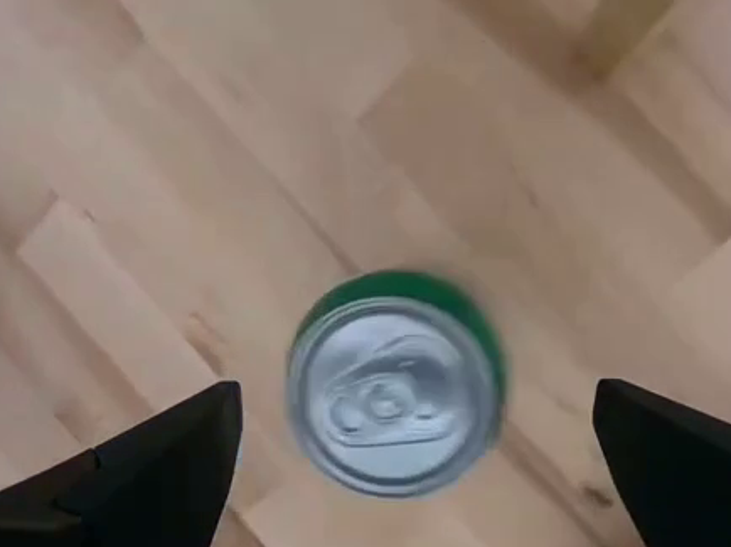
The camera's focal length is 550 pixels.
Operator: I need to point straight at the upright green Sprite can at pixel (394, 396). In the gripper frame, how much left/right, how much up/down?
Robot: Move 0.2 inches to the left and 1.2 inches down.
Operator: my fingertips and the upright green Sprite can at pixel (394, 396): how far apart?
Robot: 2.5 inches away.
